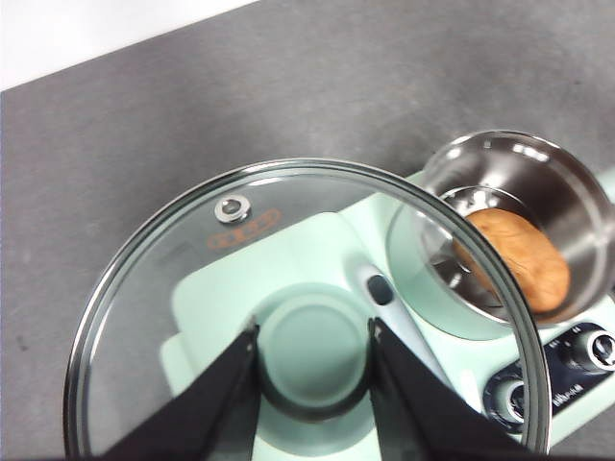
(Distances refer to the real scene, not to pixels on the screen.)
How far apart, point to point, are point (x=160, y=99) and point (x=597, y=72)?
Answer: 54.6 centimeters.
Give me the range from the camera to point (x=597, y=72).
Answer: 56.3 centimeters.
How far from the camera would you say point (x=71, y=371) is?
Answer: 14.1 centimeters.
